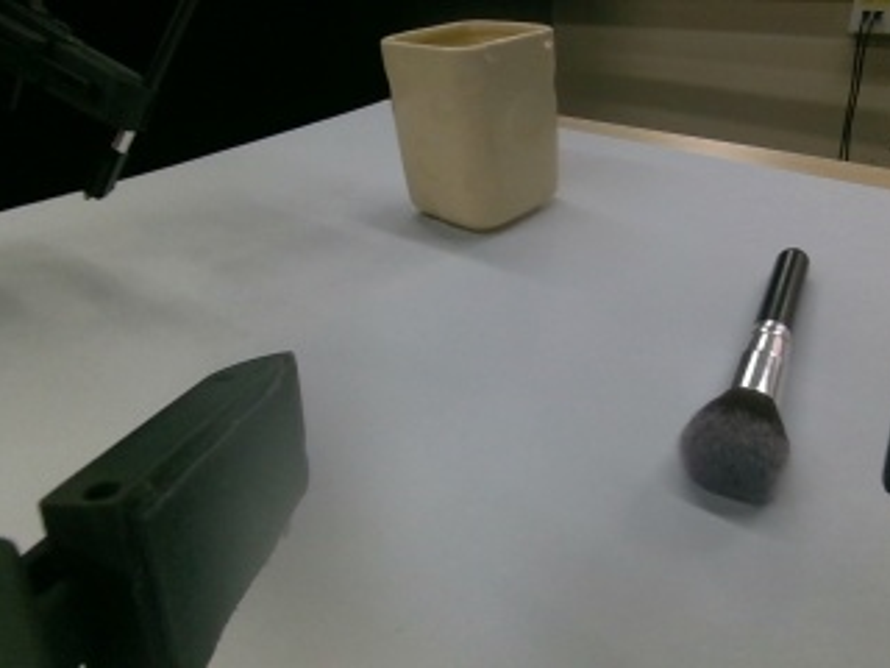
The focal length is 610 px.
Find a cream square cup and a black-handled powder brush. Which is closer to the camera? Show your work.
Cream square cup: pixel (468, 68), depth ≈ 31.7 cm
Black-handled powder brush: pixel (732, 446), depth ≈ 18.9 cm
Comparison: 18.9 < 31.7
Answer: black-handled powder brush
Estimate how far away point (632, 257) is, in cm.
34.1
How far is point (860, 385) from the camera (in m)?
0.240
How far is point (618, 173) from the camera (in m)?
0.451
